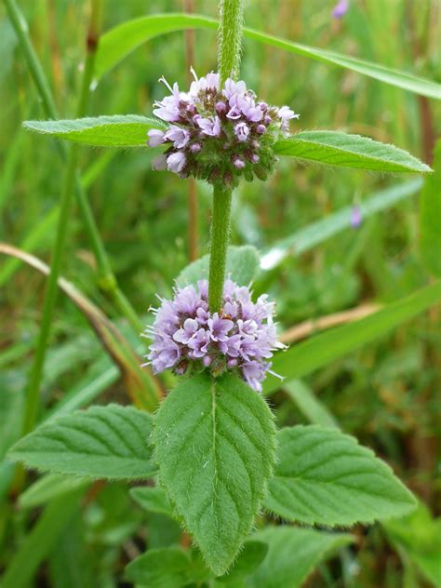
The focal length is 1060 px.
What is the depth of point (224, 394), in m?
0.16
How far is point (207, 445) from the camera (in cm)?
15.0
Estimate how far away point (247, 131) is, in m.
0.15
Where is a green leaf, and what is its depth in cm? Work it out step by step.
Pixel: (215, 461)
Endpoints: (207, 375), (220, 574)
Span in the image = √((220 − 207)² + (574 − 375)²) = 199 px
Real span ≈ 2.8 cm
Depth = focal length × real span / span in the image = 1060 × 2.8 / 199 = 14.9 cm
